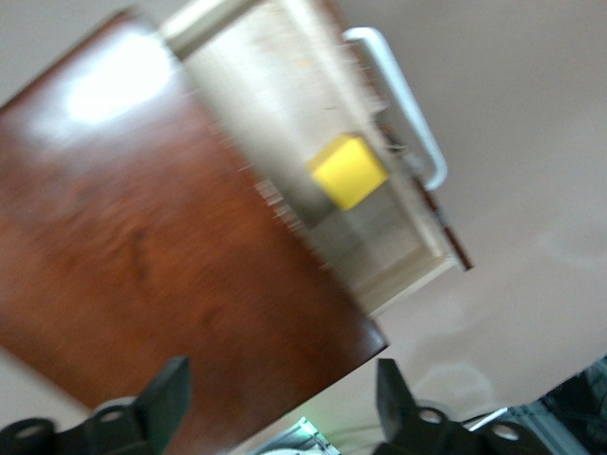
How wide is the block, so I know how far to open the claw? In inches, please. Tell me briefly.

Roughly 2.2 inches.

Work out how far the drawer at (284, 114) is from the box at (142, 238). In inches, please. Tell me briefly.

Best guess: 6.9 inches.

